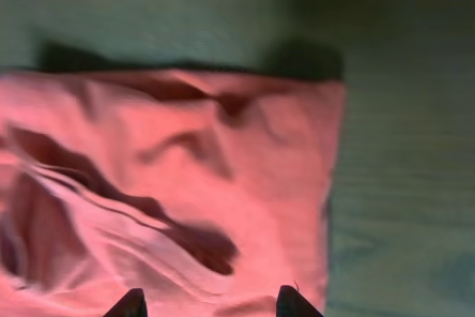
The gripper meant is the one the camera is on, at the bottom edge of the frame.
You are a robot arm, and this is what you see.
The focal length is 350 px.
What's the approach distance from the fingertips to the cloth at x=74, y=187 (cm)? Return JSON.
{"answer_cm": 9.1}
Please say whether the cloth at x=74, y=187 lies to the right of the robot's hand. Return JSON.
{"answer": false}
